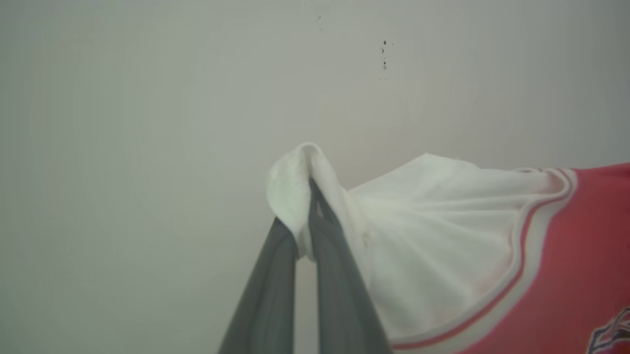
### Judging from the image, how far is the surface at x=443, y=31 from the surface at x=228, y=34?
15 in.

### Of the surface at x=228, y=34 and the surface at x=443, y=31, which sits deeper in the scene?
The surface at x=443, y=31.

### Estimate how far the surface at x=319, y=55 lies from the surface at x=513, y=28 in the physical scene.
15 in.

